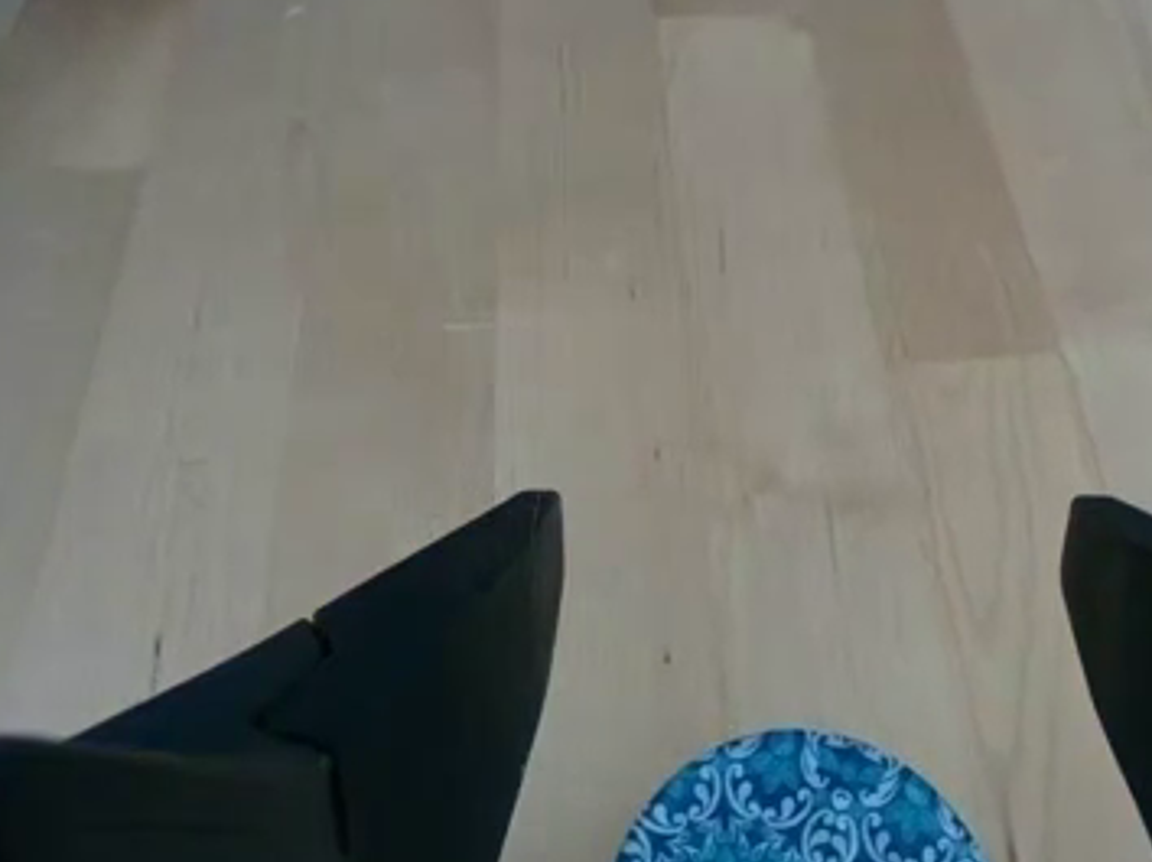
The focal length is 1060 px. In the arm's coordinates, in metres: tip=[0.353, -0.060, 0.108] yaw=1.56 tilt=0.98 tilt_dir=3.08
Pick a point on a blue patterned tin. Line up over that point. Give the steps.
Blue patterned tin: at (782, 834)
Going straight down, the gripper lands at: (740, 756)
Gap right in the picture ≈ 0.006 m
Gap up in the picture ≈ -0.012 m
Picture right, in the arm's axes = (cos(yaw), sin(yaw)) = (cos(1.56), sin(1.56)) = (0.011, 1.000)
Picture up, in the arm's axes = (-sin(yaw), cos(yaw)) = (-1.000, 0.011)
Move = gap right × picture right + gap up × picture up = 0.006 × (0.011, 1.000) + (-0.012) × (-1.000, 0.011) = (0.012, 0.006) m
New position = tip + move = (0.353, -0.060) + (0.012, 0.006) = (0.365, -0.054) m
Length of the move = √(0.012² + 0.006²) = 0.013 m
Lined up before moving (within 0.02 m)? 0.013 < 0.02, so yes
